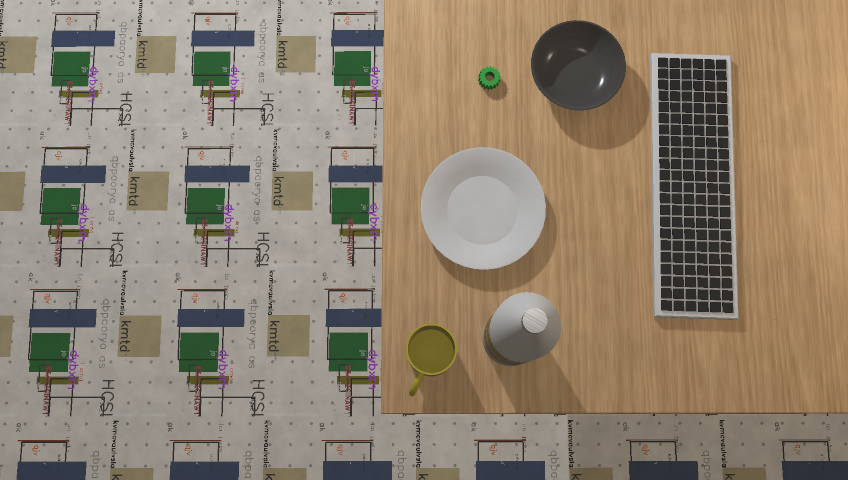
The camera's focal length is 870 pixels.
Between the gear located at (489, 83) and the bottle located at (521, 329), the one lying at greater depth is the gear.
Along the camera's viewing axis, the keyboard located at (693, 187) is 4.5 ft out.
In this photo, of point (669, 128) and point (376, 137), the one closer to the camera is point (669, 128).
